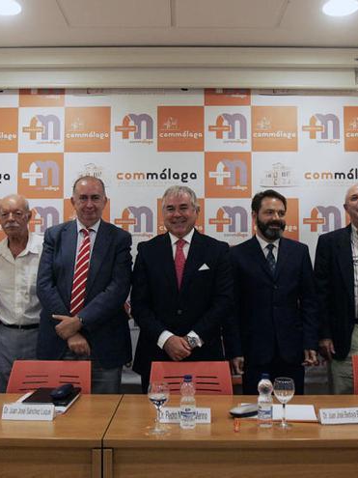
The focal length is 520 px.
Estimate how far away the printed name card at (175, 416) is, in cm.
196.0
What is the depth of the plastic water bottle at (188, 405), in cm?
199.7
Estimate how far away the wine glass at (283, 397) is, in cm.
196.9
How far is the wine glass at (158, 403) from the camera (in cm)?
196.4
